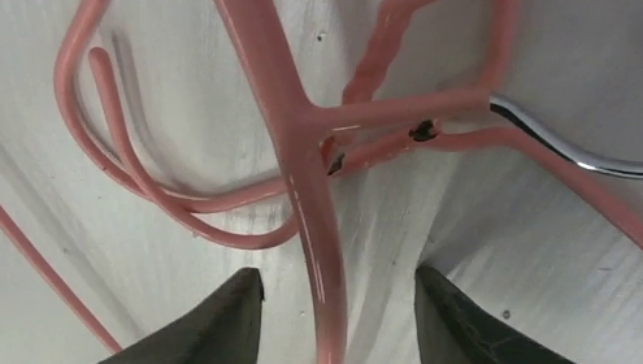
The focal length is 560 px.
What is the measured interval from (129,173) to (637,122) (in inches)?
4.71

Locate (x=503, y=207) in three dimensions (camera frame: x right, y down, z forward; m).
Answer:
(0.041, 0.006, 0.124)

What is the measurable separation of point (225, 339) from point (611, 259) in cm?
8.7

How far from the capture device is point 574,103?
0.10m

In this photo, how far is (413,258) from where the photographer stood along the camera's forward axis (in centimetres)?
14.4

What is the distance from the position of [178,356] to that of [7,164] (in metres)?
0.11

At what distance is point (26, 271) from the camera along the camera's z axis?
0.21m

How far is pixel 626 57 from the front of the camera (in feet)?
0.31

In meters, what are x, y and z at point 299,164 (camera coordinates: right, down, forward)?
(-0.004, -0.003, 0.104)

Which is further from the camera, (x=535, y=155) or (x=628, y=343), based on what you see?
(x=628, y=343)

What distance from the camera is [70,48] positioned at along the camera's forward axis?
0.429 ft

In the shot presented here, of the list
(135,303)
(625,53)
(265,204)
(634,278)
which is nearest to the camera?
(625,53)

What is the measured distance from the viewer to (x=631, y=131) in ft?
0.34

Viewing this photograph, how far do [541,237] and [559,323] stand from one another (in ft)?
0.10

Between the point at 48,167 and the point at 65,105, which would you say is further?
the point at 48,167

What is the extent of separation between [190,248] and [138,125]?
0.147 ft

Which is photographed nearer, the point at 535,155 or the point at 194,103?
the point at 535,155

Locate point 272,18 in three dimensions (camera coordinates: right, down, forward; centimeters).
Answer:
(-0.8, -2.6, 9.1)

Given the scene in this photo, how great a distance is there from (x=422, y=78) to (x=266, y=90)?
0.107 feet

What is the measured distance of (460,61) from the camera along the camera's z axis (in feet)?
0.34

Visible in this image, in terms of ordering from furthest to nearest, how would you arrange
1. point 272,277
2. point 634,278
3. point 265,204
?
1. point 272,277
2. point 265,204
3. point 634,278

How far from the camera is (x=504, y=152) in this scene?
11.5 centimetres

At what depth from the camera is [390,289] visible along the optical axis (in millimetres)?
155
